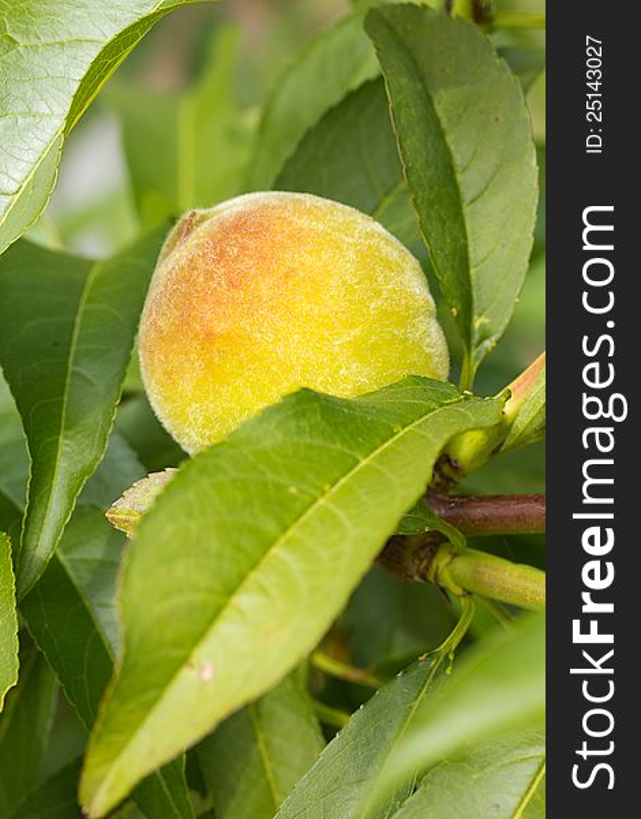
**Question:** Teleop here, how wide is the reddish brown branch located at 491,513 so I can set the jaws?
**Answer:** 0.008 meters

**Question:** How far is the ripe peach located at 278,313 from me, looking through this camera?
**Answer:** 0.344 meters

**Question:** Do you know how wide the green leaf located at 258,563 is?
**Answer:** 0.034 meters

**Question:** What would you say the width of the green stem located at 488,578 is?
**Answer:** 0.009 meters

**Question:** Please give distance of the reddish brown branch located at 491,513 from the ripe peach located at 278,313.
**Answer:** 0.062 meters

